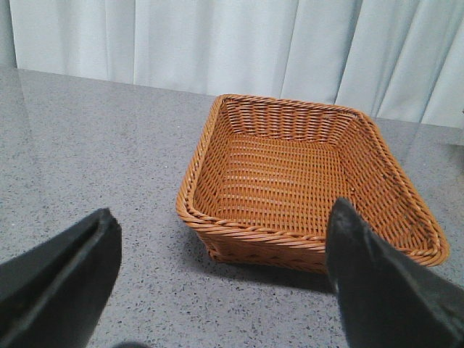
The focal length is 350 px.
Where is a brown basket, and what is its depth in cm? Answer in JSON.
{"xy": [304, 182], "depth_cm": 48.1}
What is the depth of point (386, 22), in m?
0.664
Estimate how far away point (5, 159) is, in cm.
46.9
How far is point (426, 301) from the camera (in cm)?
6.9
